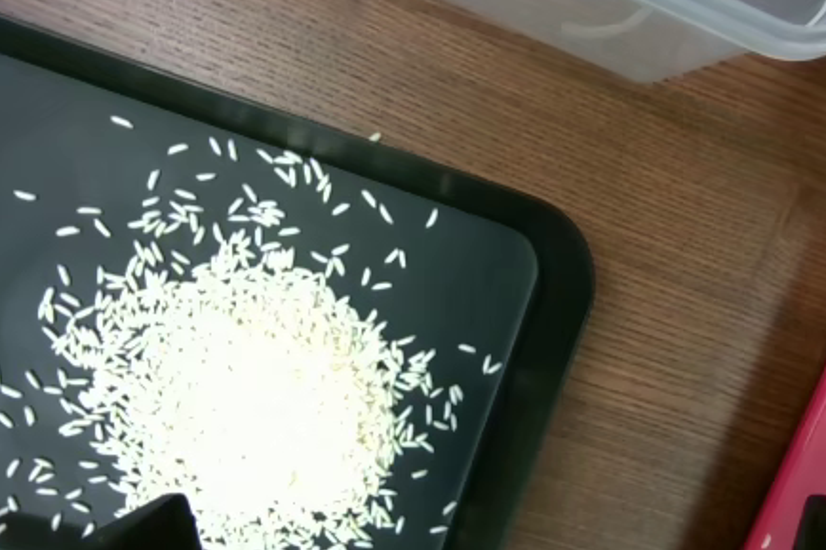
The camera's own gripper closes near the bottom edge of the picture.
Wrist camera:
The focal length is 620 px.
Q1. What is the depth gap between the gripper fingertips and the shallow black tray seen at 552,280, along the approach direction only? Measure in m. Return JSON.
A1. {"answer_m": 0.126}

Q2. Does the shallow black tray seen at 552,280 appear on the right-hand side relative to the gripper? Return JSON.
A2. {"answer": true}

